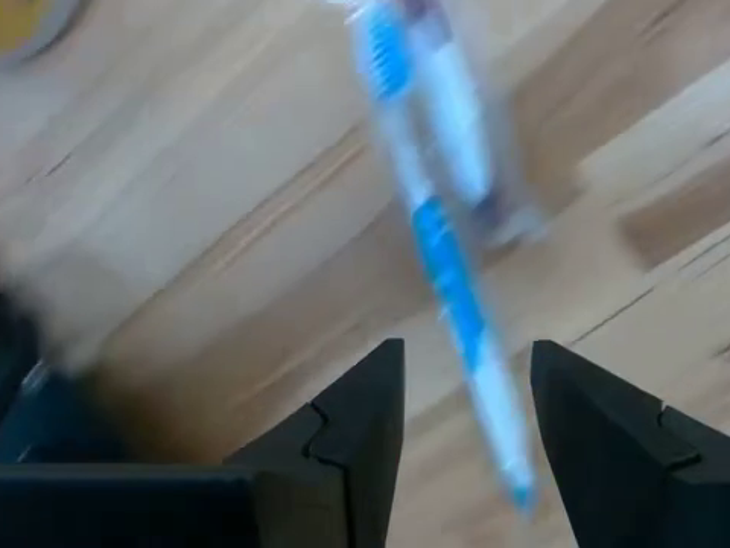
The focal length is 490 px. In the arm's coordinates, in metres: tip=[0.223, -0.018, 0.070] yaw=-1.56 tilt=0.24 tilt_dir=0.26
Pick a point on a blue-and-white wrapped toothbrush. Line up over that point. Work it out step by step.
Blue-and-white wrapped toothbrush: at (440, 261)
Spot straight below the gripper: (461, 310)
Error right in the picture ≈ -0.008 m
Error up in the picture ≈ 0.017 m
Picture right, in the arm's axes = (cos(yaw), sin(yaw)) = (cos(-1.56), sin(-1.56)) = (0.011, -1.000)
Picture up, in the arm's axes = (-sin(yaw), cos(yaw)) = (1.000, 0.011)
Move = error right · picture right + error up · picture up = -0.008 · (0.011, -1.000) + 0.017 · (1.000, 0.011) = (0.017, 0.008) m
Goal = tip + move = (0.223, -0.018) + (0.017, 0.008) = (0.240, -0.010) m
Length of the move = √(0.017² + 0.008²) = 0.019 m
Lined up before the move (within 0.02 m)? 0.019 < 0.02, so yes
